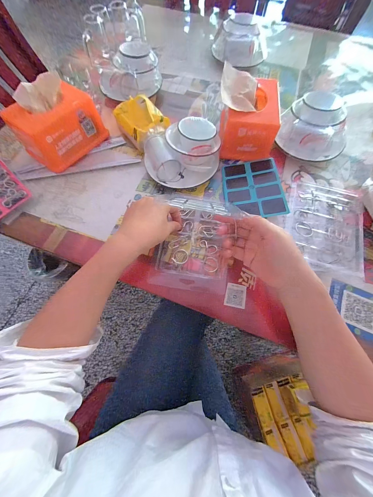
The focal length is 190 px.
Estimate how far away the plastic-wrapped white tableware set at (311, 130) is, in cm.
42.8
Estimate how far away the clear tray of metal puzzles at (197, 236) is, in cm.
35.8
